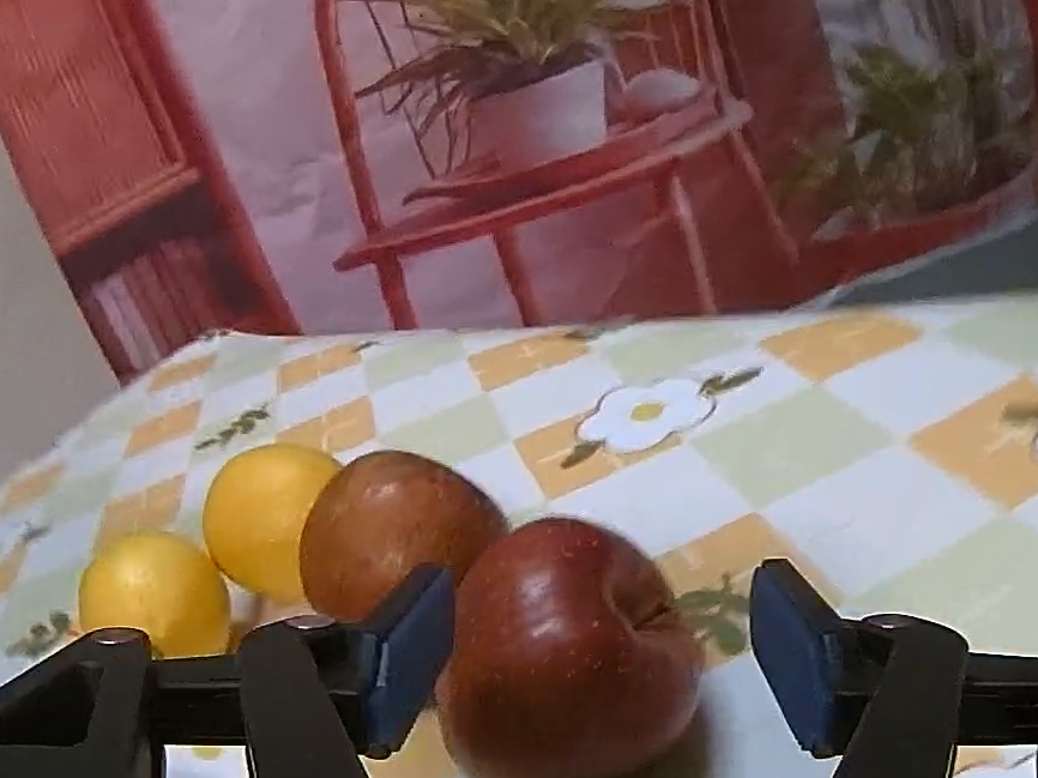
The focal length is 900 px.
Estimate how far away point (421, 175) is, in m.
0.88
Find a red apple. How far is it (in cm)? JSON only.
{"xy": [573, 671], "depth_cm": 17.2}
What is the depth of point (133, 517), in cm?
41.7
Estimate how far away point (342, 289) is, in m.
0.89
